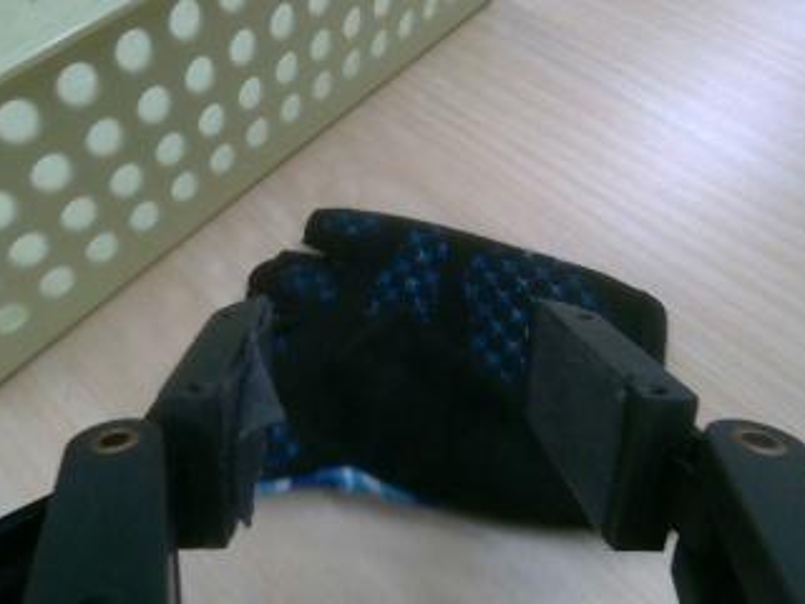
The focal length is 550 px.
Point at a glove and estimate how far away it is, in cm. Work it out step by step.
Pixel: (403, 333)
Endpoints: (432, 505), (466, 235)
Apparent size = √((466 − 432)² + (505 − 235)²) = 272 px
True size ≈ 7.6 cm
Depth = focal length × true size ÷ apparent size = 550 × 7.6 ÷ 272 = 15.4 cm
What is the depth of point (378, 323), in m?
0.152
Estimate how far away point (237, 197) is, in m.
0.190
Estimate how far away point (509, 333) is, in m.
0.142
